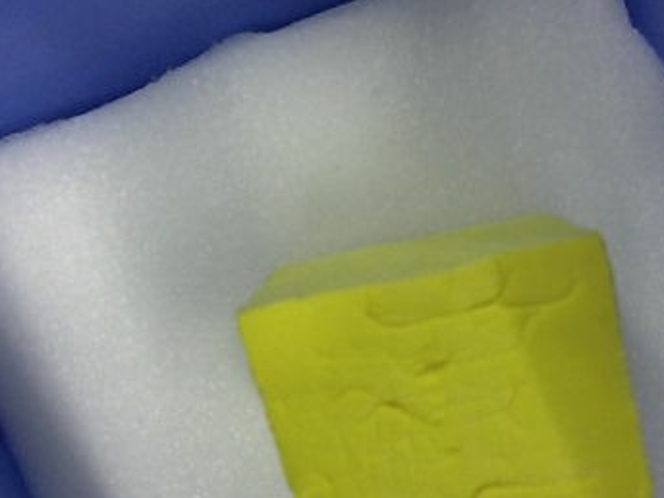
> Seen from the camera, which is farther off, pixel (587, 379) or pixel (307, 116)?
Pixel (307, 116)
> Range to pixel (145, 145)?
204 mm
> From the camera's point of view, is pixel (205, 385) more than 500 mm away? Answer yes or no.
No
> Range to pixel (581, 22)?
195 mm
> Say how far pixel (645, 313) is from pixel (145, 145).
120 mm
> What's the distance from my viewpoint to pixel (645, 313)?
200 mm
